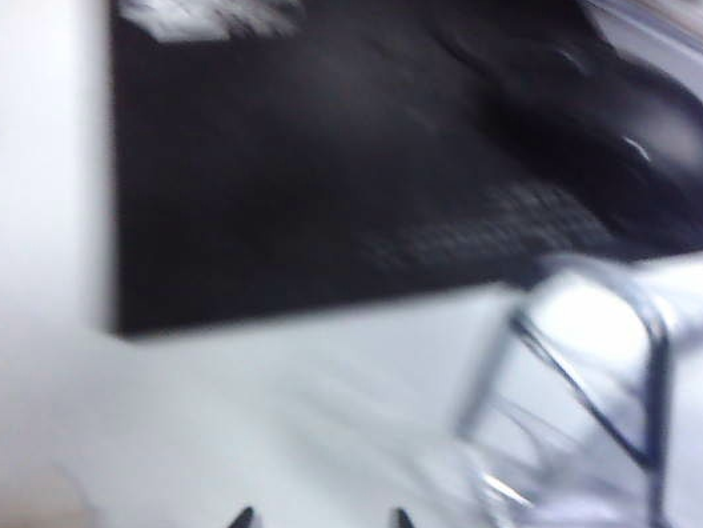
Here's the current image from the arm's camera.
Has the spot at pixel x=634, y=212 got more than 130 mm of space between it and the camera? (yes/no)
Yes.
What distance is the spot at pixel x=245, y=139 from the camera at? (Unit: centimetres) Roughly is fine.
26 cm.
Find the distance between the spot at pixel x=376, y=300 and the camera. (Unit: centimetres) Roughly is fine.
22 cm.
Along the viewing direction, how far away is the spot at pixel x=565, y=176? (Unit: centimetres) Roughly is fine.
26 cm.
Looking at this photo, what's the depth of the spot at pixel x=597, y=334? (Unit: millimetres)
222 mm.
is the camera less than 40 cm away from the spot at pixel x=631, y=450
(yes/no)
Yes.
